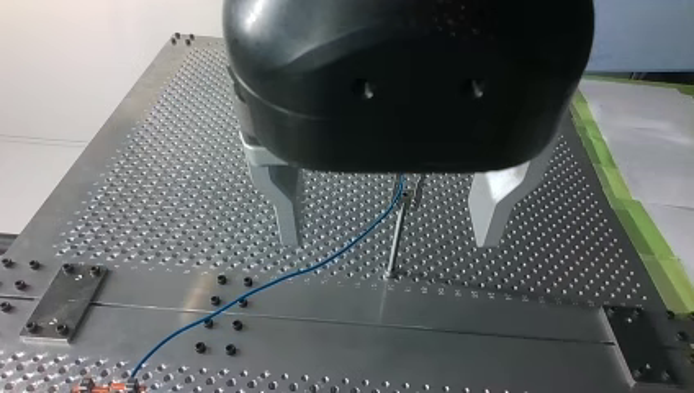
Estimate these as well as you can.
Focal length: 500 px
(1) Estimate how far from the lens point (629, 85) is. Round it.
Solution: 107 centimeters
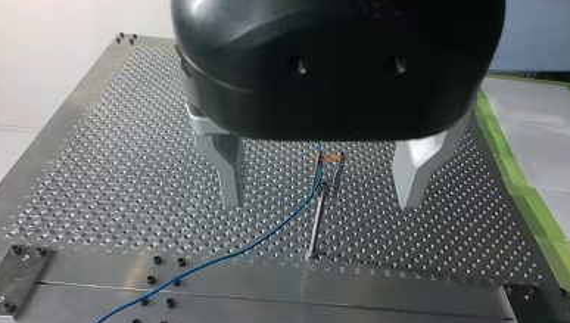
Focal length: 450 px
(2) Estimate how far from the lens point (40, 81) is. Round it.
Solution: 171 centimeters
